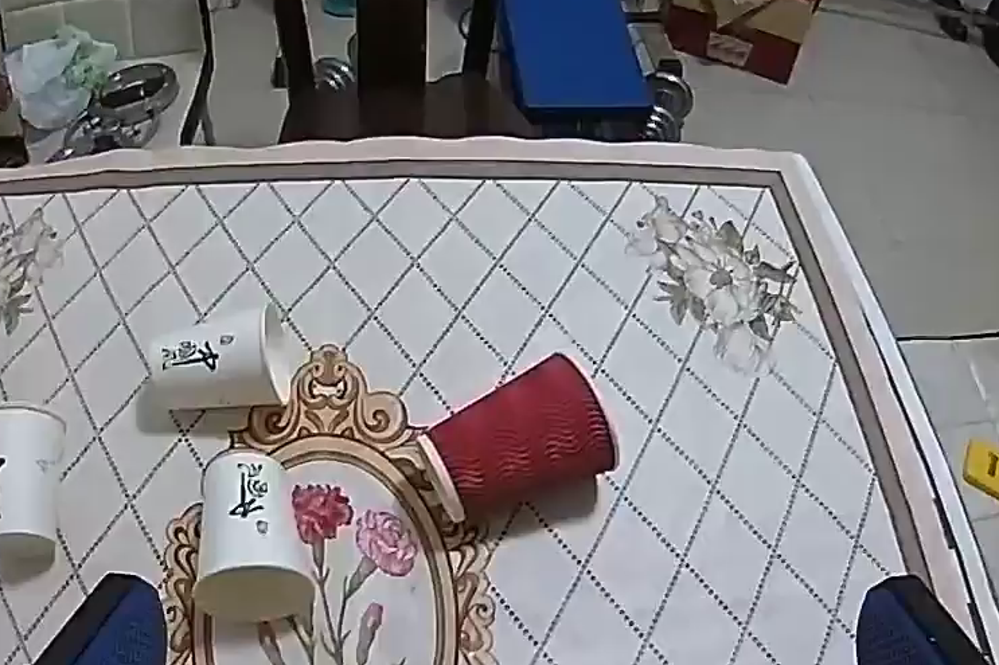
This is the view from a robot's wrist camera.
Which side of the white paper cup @ 252,556 would you tap to send it away from the middle of the picture, left or right?
A: right
B: left
A

Moving your eyes downward from the top of the picture, which do you hit first: the white paper cup @ 252,556 or the red ribbed cup @ 535,435?
A: the white paper cup
B: the red ribbed cup
B

If you faced the camera, which of your ears, left or right, would be nearer to the white paper cup @ 252,556?
A: left
B: right
B

